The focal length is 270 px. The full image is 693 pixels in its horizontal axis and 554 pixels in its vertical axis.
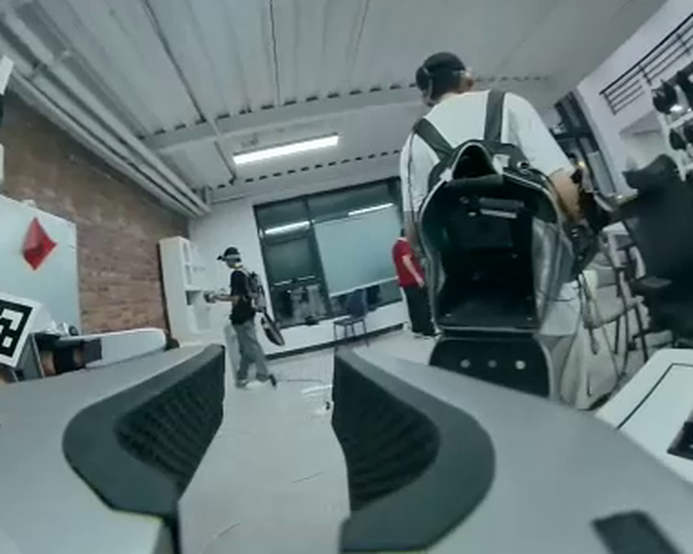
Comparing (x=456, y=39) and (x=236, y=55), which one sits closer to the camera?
(x=236, y=55)

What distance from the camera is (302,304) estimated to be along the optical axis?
449.2 cm

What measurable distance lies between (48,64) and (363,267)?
457.3 cm

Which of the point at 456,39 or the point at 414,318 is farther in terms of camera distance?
the point at 414,318

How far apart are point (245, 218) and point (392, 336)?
2.974 meters

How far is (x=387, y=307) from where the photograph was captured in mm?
4595

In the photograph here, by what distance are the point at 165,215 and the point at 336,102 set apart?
269.1 centimetres

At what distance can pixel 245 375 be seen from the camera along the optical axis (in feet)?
10.318

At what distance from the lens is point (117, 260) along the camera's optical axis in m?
2.003

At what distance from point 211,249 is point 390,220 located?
3100 millimetres

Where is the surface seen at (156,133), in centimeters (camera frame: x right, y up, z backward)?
(-199.6, 148.7, -218.8)

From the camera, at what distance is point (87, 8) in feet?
2.164

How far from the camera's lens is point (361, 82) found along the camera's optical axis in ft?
8.220

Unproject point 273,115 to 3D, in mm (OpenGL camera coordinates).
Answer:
(-724, 1688, -2470)

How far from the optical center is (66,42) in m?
0.769

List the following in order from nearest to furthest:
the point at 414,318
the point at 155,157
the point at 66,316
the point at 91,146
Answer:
the point at 66,316 → the point at 91,146 → the point at 155,157 → the point at 414,318

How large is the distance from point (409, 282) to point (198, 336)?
8.832 feet

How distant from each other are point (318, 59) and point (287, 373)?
3.588 m

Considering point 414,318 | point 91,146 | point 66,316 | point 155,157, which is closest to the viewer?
point 66,316

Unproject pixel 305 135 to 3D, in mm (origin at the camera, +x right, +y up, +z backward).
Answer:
(-472, 1798, -3167)

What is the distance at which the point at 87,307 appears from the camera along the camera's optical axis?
156.1 centimetres

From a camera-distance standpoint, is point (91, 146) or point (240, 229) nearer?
point (91, 146)

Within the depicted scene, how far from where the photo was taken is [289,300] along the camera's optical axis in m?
4.450
